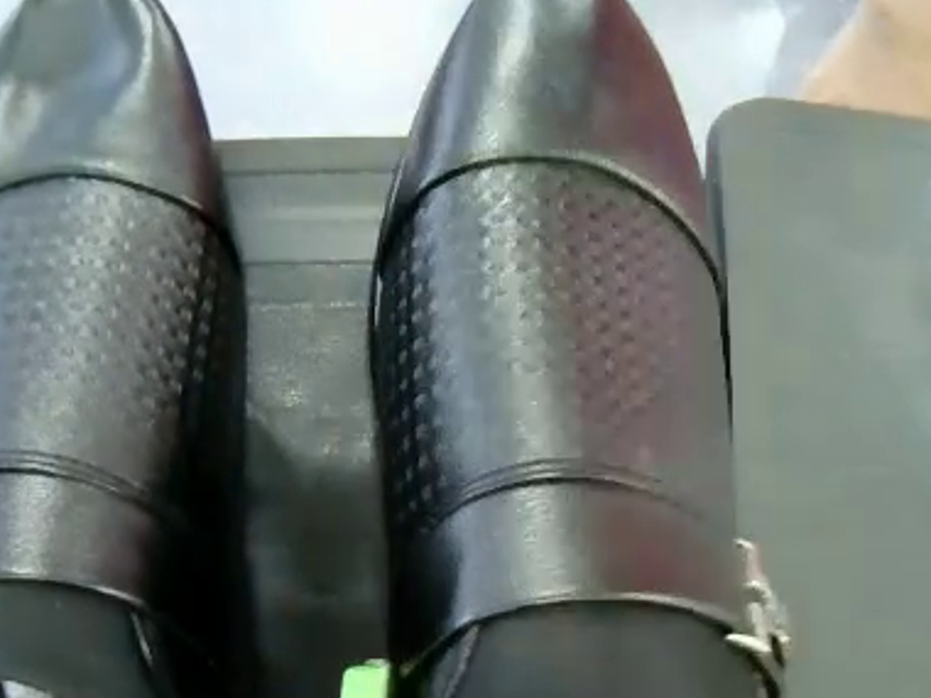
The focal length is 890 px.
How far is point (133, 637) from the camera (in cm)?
14.6
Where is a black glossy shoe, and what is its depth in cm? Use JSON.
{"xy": [547, 322], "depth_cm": 14.8}
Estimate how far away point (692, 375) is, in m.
0.15
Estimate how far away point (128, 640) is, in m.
0.14
